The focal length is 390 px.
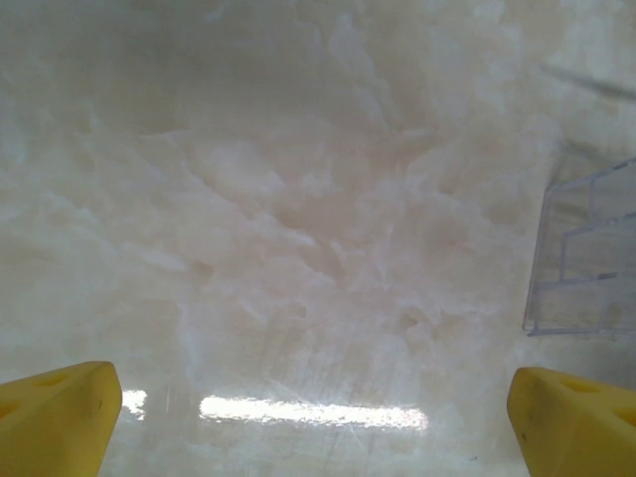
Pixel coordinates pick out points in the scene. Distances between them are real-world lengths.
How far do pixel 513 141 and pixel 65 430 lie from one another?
25.4 centimetres

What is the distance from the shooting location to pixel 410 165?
220 millimetres

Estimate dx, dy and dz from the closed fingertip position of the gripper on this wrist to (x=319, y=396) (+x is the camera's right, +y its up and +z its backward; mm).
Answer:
(4, -53, -126)

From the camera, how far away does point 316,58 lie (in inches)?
7.85

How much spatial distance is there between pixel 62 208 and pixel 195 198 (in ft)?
0.193

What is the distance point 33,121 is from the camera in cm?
16.9

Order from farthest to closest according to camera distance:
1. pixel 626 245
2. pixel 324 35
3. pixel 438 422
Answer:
1. pixel 626 245
2. pixel 438 422
3. pixel 324 35

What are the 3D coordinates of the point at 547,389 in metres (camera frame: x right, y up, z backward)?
(0.049, -0.030, -0.080)

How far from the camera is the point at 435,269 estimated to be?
231 mm

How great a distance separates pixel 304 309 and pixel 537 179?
0.167m

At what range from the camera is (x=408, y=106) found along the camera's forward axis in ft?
0.708

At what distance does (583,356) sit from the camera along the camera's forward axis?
0.889 feet

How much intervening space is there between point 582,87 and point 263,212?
0.715 ft

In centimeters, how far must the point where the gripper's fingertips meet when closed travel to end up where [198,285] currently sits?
11.8

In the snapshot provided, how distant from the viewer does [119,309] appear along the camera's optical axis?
0.187 metres

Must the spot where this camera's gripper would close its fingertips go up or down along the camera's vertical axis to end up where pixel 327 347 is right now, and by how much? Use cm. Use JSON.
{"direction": "down", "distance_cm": 2.5}

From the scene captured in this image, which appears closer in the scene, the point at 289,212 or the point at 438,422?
the point at 289,212

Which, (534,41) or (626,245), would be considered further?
(626,245)

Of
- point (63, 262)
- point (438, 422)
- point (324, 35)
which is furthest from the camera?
point (438, 422)

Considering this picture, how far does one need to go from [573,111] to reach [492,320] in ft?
0.467

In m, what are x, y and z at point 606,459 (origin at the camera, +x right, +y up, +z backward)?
(0.049, -0.036, -0.064)

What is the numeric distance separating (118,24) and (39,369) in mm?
163

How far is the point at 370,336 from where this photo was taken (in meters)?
0.225

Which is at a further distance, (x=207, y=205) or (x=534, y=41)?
(x=534, y=41)

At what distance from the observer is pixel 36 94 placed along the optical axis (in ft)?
0.553

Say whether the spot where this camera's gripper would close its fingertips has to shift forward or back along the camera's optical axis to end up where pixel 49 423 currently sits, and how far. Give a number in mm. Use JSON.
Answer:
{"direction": "back", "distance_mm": 23}

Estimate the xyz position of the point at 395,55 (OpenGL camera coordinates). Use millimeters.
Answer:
(45, 101, -210)
